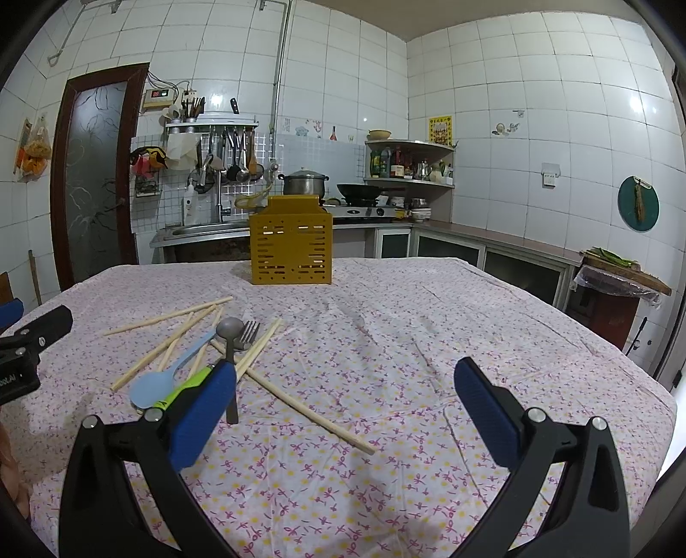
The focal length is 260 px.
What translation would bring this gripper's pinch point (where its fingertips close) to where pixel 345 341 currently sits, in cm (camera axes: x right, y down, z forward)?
(0.1, 3.2, 17.3)

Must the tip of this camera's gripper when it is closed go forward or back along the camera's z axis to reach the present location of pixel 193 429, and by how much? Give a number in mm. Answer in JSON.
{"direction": "back", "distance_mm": 64}

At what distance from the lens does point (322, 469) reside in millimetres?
140

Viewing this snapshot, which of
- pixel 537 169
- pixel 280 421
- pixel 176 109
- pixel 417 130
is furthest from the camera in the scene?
pixel 417 130

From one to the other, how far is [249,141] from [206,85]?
53.4 centimetres

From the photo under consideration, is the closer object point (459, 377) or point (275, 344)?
point (459, 377)

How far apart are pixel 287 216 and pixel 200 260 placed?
84.9cm

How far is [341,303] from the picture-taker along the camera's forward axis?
408mm

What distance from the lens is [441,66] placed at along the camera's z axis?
5.512 feet

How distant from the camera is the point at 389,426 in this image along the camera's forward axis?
180 mm

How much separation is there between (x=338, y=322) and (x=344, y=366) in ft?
0.325

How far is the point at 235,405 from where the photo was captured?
7.40 inches

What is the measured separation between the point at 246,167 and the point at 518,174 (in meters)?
1.849

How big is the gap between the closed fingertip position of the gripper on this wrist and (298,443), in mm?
90

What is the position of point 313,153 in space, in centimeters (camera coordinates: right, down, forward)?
(-22.1, -94.1, 176.9)

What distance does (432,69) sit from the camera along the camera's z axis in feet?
5.788

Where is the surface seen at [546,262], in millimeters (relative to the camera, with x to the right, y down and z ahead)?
(988, -95, 1005)

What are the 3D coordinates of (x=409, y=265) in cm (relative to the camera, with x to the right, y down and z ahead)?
(15.6, -3.9, 61.6)

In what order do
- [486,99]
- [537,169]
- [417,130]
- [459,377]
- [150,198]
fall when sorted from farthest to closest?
[417,130]
[486,99]
[537,169]
[150,198]
[459,377]

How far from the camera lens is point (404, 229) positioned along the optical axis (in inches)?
65.90

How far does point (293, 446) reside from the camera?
15.7 cm

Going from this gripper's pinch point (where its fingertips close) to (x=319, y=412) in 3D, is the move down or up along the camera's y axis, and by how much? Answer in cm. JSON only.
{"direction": "down", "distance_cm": 6.8}

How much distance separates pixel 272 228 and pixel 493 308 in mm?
408

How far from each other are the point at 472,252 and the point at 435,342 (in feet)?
4.164

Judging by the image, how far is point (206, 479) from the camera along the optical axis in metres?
0.117

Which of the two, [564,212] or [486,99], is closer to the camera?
[564,212]

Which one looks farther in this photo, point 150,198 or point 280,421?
point 150,198
